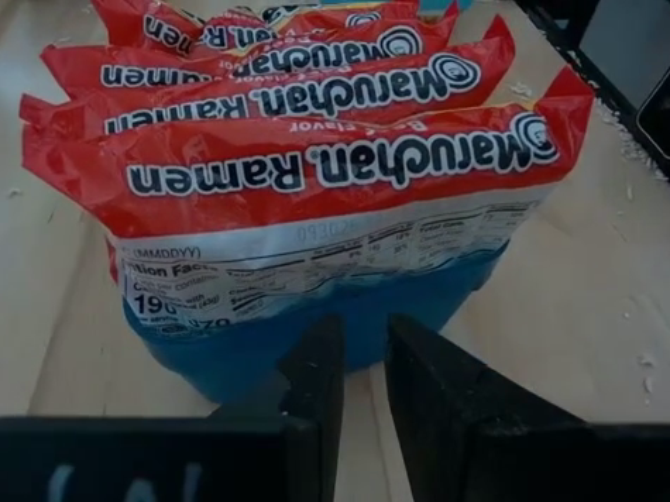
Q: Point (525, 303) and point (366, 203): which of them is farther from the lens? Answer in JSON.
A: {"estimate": "point (525, 303)"}
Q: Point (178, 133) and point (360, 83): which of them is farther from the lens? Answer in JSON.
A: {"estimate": "point (360, 83)"}
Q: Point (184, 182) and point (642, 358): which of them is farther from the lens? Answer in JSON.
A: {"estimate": "point (642, 358)"}
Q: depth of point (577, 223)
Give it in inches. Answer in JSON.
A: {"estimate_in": 10}
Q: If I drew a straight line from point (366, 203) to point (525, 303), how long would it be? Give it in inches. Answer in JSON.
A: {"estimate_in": 6}
